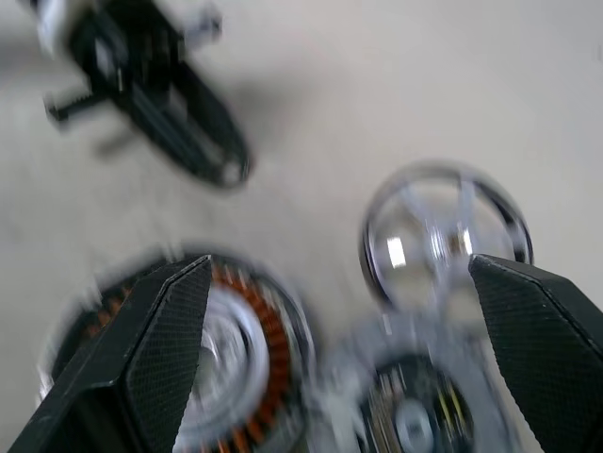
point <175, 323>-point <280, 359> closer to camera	point <175, 323>
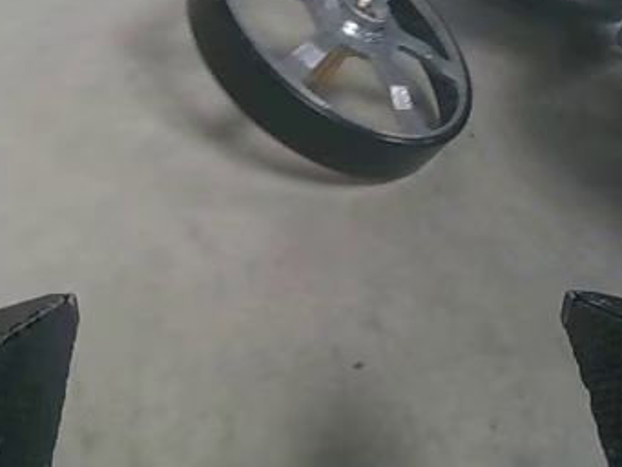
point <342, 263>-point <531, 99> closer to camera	point <342, 263>
